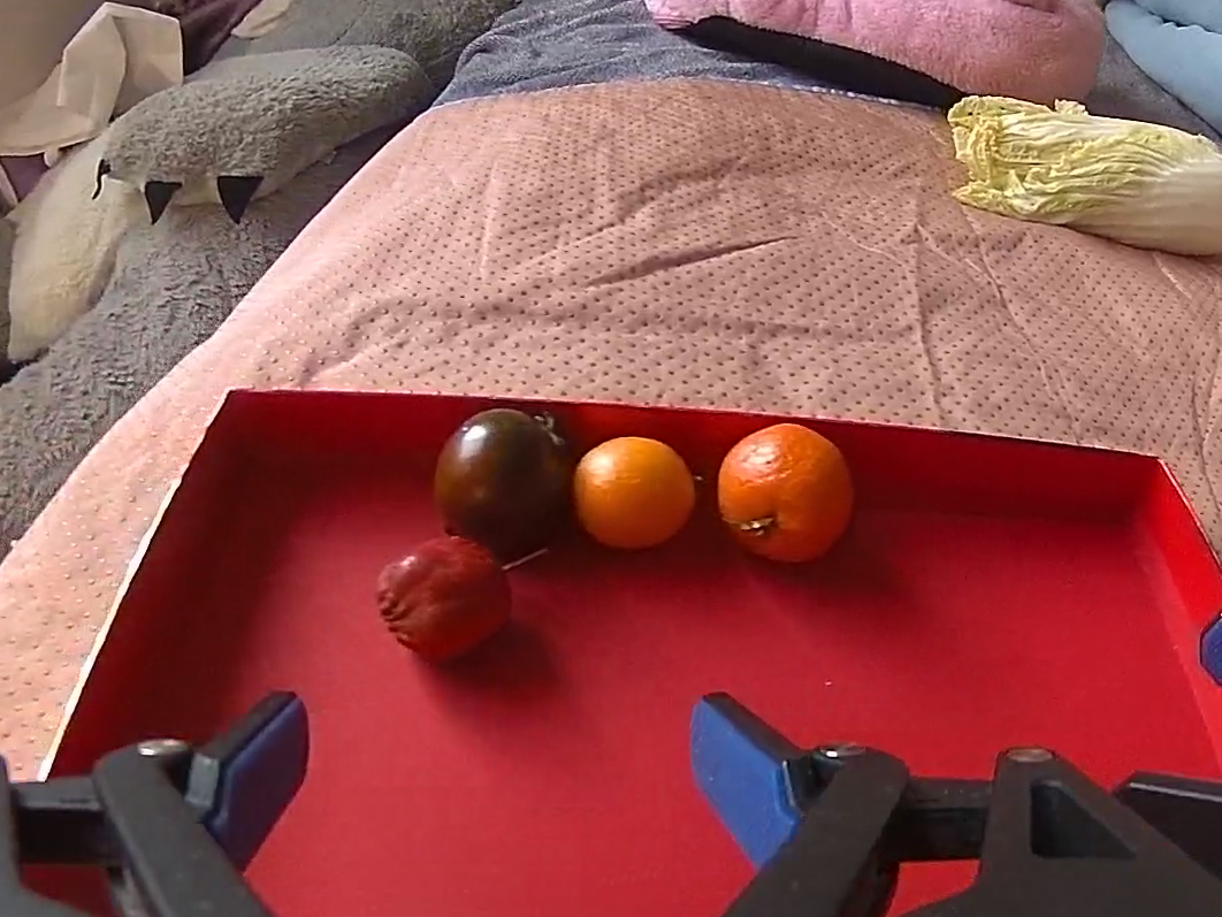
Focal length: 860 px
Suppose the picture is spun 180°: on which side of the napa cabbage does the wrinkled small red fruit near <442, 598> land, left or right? right
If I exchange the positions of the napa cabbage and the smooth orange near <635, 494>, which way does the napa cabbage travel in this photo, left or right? left
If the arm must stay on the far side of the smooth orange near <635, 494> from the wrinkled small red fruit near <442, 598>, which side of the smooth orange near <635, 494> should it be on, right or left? right
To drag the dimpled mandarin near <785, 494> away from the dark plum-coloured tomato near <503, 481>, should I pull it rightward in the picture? yes
